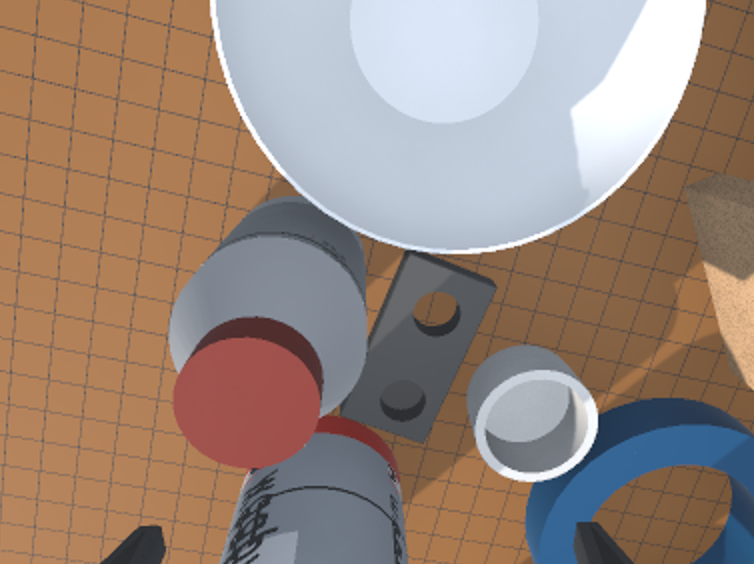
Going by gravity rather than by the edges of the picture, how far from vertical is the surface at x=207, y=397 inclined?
about 90°
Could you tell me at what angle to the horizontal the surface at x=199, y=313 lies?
about 63°
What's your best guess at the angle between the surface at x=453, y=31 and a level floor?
about 0°
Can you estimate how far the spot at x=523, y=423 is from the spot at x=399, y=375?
about 5.8 cm
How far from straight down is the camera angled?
about 16°
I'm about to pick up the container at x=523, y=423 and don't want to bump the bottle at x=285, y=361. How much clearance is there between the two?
about 5.6 cm
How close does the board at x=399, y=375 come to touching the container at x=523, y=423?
about 0.9 cm
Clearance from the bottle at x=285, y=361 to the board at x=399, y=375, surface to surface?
about 1.0 cm
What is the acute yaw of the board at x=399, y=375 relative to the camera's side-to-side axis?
about 68°
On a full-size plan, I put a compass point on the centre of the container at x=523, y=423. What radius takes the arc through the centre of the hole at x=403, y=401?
about 4.9 cm
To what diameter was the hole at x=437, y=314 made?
about 1.8 cm
